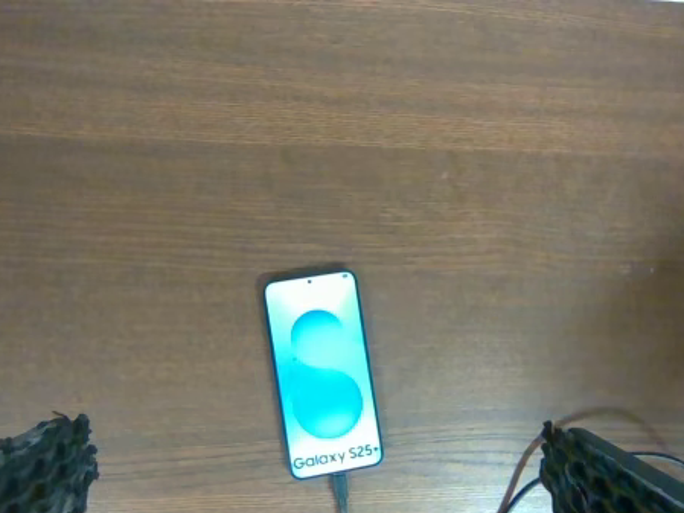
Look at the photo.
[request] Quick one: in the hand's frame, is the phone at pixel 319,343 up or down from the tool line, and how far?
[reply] Down: 15.0cm
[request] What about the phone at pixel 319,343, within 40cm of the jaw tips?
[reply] Yes
